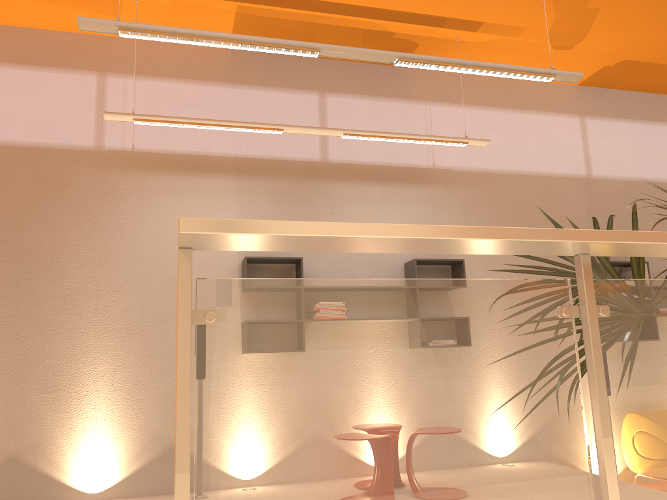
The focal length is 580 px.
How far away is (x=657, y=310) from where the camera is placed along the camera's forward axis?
1.56 meters

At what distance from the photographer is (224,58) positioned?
5.32m

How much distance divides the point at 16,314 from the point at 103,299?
24.9 inches

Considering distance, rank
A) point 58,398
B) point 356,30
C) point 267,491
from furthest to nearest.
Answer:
point 356,30 → point 58,398 → point 267,491

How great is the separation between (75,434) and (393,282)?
393 centimetres

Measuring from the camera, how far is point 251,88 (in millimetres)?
5333

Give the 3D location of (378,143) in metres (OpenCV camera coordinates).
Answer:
(0.43, -1.03, 5.57)

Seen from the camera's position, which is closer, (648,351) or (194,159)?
(648,351)

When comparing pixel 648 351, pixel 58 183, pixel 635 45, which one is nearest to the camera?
pixel 648 351

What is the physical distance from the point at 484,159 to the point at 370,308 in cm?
484

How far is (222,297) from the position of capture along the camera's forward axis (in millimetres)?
1265

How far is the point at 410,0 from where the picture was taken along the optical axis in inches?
186

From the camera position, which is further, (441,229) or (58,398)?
(58,398)

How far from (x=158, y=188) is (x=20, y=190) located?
106 cm

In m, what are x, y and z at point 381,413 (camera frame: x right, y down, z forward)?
(0.11, 0.37, 1.31)

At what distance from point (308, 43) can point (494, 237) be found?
2533 millimetres

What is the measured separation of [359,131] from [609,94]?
3.39 meters

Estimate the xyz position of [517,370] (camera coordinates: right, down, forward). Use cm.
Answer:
(45, 30, 142)

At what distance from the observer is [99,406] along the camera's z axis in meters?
4.49

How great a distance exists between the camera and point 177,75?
17.0 feet

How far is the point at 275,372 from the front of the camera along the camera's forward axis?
1.26 meters

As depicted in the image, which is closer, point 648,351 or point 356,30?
point 648,351

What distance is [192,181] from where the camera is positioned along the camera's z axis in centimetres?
502
